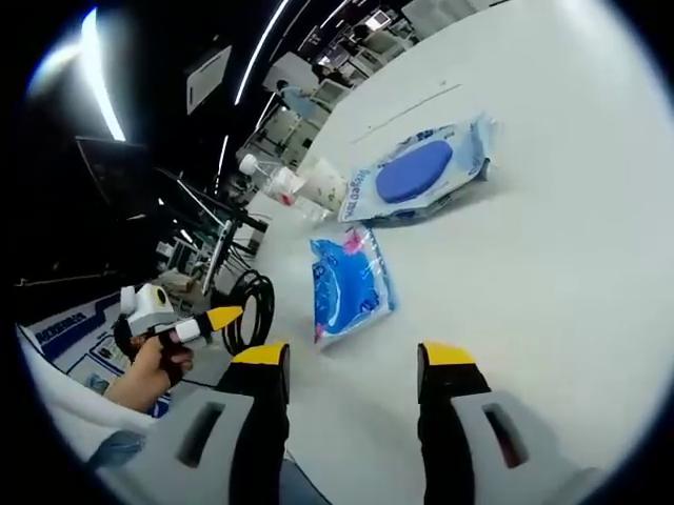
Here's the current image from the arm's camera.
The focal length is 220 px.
Operator: Give the pixel coordinates of a blue tissue pack. It may not be in the frame, in which case answer 'can't see it'.
Robot: (350,286)
Operator: The point at (372,315) vs the point at (407,422), which is nearer the lens?
Robot: the point at (407,422)
Operator: Which of the point at (332,299) and the point at (433,106) is at the greater distance from the camera?
Robot: the point at (433,106)
